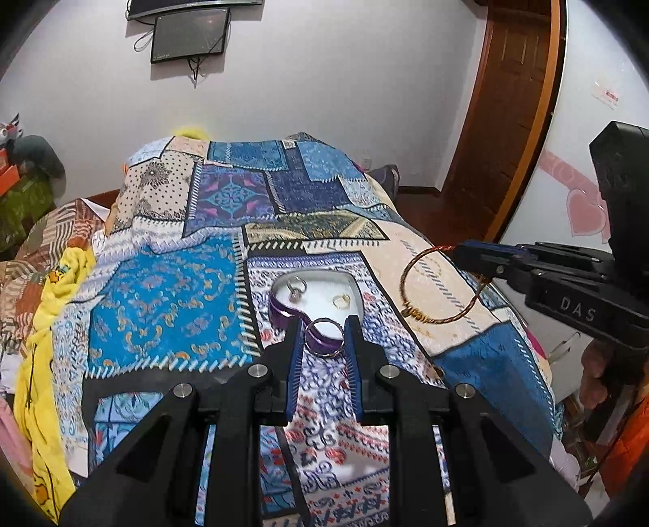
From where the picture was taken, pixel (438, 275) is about 370 mm away.
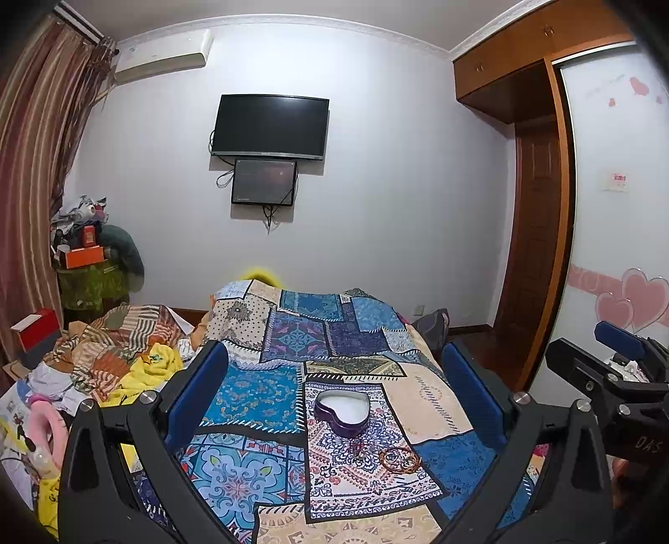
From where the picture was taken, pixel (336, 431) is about 360 mm away.
